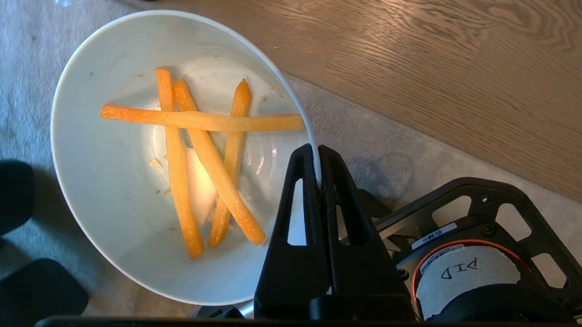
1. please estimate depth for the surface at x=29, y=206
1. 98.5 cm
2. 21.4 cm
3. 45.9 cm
1. 98.5 cm
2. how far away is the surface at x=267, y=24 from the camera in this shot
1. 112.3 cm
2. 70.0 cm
2. 70.0 cm
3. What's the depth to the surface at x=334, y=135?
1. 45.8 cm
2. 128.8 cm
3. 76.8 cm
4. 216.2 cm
3. 76.8 cm
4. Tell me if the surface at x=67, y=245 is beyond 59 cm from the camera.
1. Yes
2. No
1. Yes
